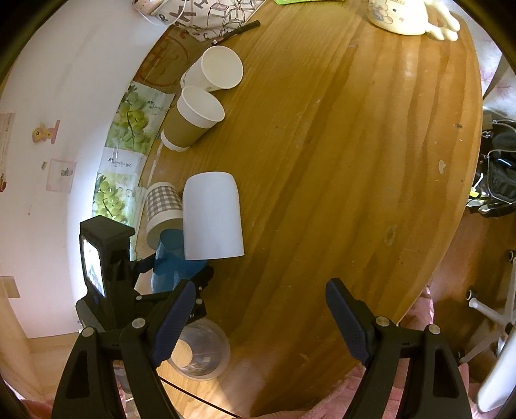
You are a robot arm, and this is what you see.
A ruler laid along the plain white paper cup located at (212,224) would read about 9.0 cm.
The estimated distance from the brown-sleeved paper cup located at (197,109) to the plain white paper cup located at (212,224) is 14.8 cm.
The real width of the plain white paper cup located at (212,224) is roughly 6.3 cm.
